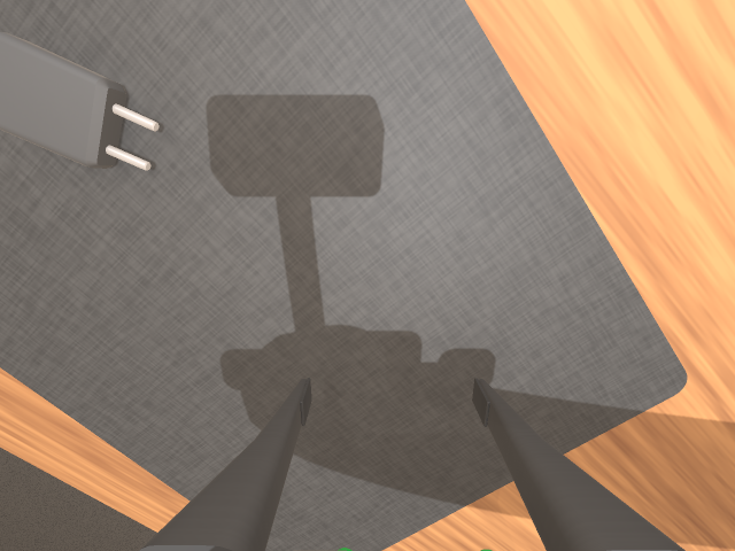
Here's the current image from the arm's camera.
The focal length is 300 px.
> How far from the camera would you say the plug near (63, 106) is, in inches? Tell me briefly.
Seen from the camera, the plug near (63, 106) lies at a depth of 5.1 inches.
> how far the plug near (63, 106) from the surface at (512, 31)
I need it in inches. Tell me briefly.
The straight-line distance between the plug near (63, 106) and the surface at (512, 31) is 7.8 inches.
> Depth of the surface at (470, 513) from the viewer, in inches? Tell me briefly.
The estimated depth of the surface at (470, 513) from the camera is 9.1 inches.
